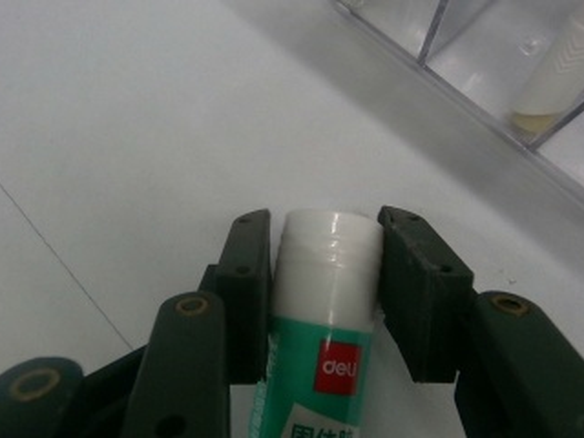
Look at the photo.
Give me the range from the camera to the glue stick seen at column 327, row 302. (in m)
~0.079 m
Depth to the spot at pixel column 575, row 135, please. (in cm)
~11.5 cm
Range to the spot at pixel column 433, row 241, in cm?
~7.9 cm
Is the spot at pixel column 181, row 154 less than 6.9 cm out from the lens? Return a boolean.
false
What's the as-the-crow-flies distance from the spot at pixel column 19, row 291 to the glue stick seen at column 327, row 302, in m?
~0.096 m
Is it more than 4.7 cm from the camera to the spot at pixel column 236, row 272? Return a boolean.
true
